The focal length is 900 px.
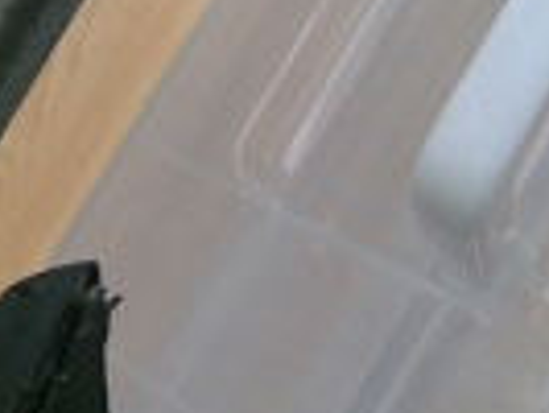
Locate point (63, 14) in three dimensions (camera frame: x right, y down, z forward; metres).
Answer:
(-0.335, -0.303, 1.439)

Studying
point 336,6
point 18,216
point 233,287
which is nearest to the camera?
point 233,287

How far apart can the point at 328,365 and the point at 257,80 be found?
0.15 metres

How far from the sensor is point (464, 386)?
34.0cm

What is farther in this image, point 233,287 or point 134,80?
point 134,80

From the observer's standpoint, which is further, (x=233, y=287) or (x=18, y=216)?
(x=18, y=216)

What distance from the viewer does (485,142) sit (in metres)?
0.13

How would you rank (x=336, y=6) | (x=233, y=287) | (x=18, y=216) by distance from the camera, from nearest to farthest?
(x=233, y=287)
(x=336, y=6)
(x=18, y=216)

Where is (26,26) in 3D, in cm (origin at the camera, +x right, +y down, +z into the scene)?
(-40.3, -28.9, 146.5)

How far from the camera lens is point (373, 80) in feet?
1.35

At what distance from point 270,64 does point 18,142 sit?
0.15m

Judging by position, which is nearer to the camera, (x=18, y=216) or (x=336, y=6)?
(x=336, y=6)

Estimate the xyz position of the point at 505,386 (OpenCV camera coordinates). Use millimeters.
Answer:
(86, 67, 333)

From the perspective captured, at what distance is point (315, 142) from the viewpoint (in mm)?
413

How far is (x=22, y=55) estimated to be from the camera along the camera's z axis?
144.4cm

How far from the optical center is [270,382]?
375 mm

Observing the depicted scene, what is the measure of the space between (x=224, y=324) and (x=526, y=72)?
283mm

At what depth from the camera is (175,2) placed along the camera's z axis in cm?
48.9

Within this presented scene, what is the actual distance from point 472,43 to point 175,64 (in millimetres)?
150

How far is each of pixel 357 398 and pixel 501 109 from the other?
24.7 cm

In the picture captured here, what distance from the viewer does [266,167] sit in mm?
420

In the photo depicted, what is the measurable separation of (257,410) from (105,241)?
0.12 metres

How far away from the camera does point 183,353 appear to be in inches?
15.75
